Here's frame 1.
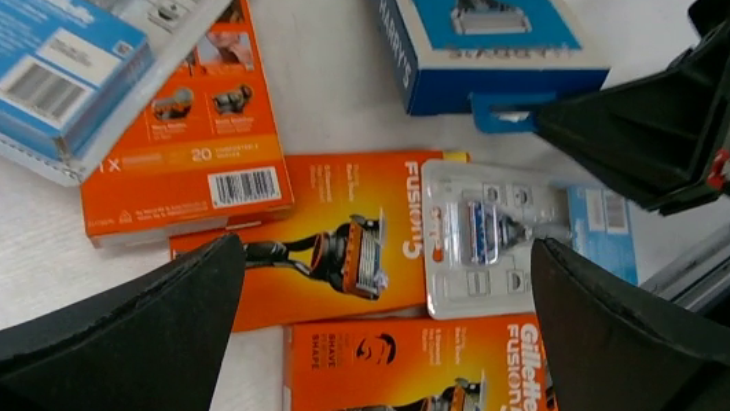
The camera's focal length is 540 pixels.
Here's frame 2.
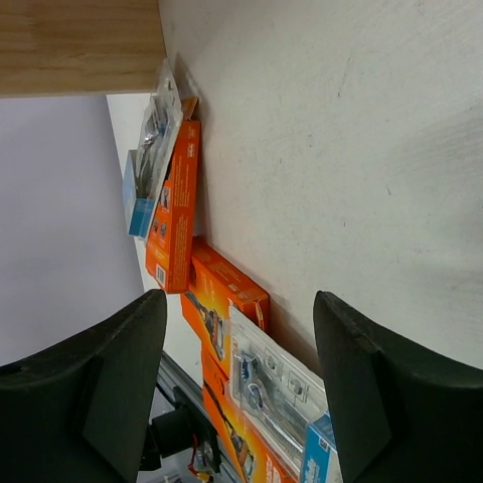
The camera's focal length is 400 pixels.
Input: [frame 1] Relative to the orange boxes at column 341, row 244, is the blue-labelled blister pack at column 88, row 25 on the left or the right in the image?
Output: left
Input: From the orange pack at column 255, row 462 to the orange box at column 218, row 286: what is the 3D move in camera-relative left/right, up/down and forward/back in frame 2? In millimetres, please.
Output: left by 32, up by 160, back by 4
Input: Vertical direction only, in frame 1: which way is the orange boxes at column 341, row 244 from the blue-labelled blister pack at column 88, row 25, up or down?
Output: down
